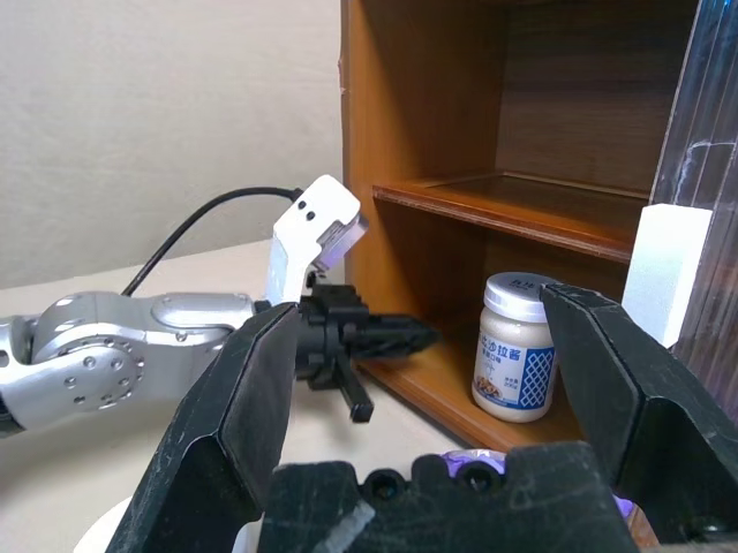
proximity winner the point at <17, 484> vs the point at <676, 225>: The point at <676, 225>
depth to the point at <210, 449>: 68 mm
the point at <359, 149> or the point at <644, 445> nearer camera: The point at <644, 445>
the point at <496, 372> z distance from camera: 289 mm
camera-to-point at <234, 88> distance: 910 mm
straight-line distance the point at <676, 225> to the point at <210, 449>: 182 mm
